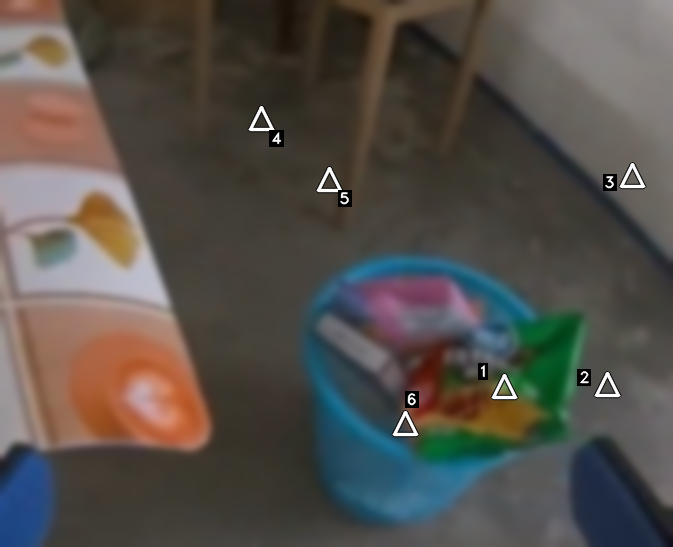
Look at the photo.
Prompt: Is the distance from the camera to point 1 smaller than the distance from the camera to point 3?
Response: Yep

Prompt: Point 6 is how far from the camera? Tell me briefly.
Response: Roughly 55.6 centimeters from the viewpoint.

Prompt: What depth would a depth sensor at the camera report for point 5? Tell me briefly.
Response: 111.2 centimeters.

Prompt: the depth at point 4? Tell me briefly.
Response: Estimated at 121.9 centimeters.

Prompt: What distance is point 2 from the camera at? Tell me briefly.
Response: Somewhere near 88.2 centimeters.

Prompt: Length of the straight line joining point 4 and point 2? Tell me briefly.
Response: I'd say 79.3 centimeters.

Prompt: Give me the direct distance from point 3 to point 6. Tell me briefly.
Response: Approximately 85.3 centimeters.

